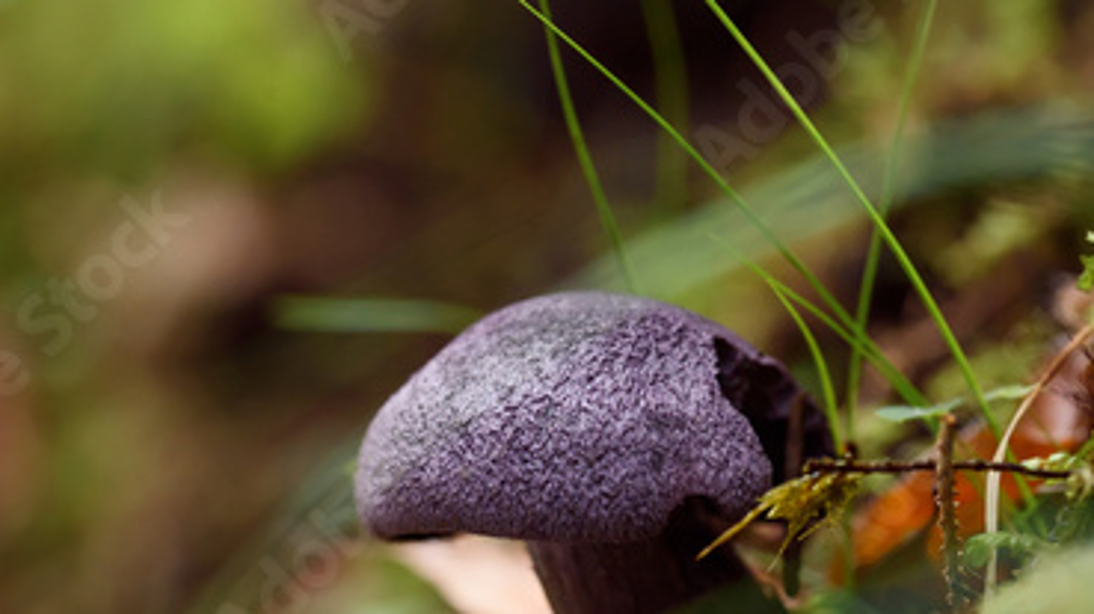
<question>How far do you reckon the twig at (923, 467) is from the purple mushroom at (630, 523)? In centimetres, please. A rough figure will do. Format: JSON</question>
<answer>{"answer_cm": 4}</answer>
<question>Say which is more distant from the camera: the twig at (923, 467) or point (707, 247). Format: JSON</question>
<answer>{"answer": "point (707, 247)"}</answer>
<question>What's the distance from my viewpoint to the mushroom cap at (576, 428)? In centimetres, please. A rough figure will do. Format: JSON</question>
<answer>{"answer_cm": 23}</answer>
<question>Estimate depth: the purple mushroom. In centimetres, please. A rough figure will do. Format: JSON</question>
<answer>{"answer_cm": 23}</answer>
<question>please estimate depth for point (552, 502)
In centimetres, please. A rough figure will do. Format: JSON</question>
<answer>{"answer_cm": 23}</answer>
